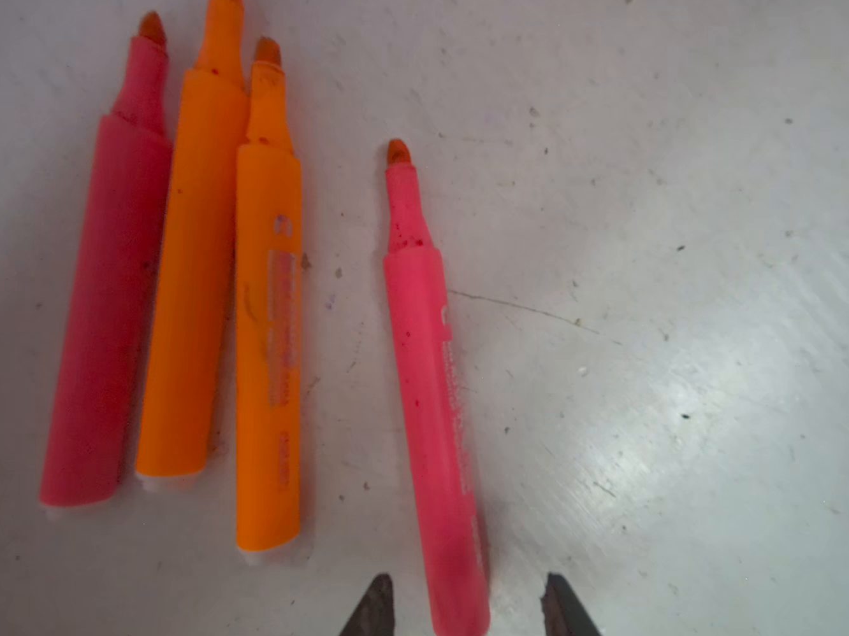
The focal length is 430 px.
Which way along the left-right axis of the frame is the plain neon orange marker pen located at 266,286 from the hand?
left
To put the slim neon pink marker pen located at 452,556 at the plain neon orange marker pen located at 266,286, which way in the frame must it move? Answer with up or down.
up
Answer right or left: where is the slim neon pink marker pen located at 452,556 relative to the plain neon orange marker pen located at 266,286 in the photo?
right
